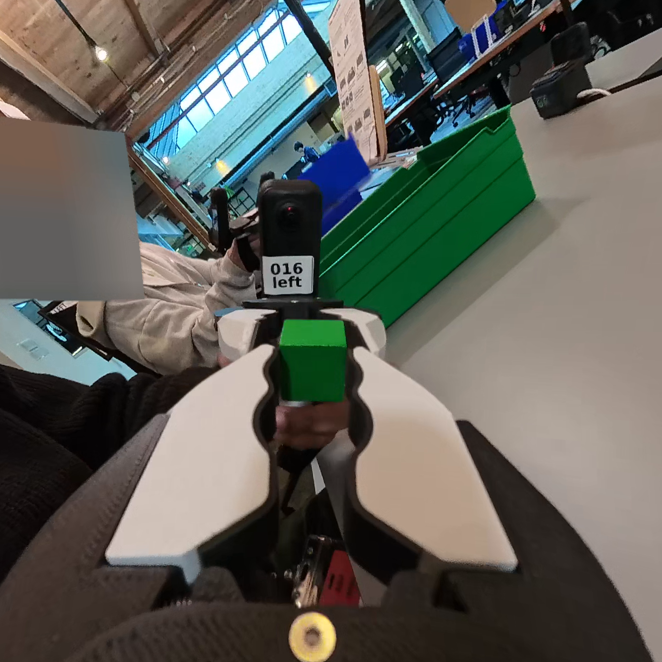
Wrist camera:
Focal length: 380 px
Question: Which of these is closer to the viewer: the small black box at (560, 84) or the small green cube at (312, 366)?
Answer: small green cube

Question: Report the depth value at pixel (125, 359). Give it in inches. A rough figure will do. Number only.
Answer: 39

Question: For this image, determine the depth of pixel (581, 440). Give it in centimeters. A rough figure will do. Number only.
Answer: 20

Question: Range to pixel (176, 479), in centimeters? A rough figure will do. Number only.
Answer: 7

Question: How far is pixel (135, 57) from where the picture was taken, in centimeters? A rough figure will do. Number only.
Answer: 524

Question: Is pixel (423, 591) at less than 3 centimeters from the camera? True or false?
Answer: False.

